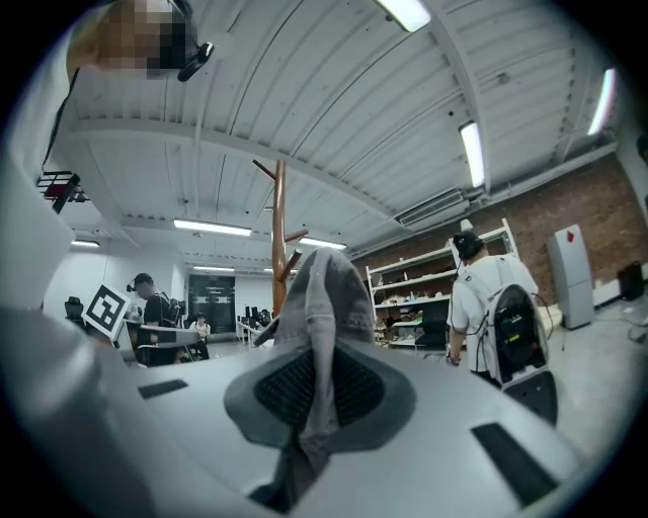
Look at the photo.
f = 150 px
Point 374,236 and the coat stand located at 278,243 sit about 3.75 m from each other.
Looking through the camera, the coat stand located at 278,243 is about 0.37 m away.
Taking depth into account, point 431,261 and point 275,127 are 3.41 m apart.
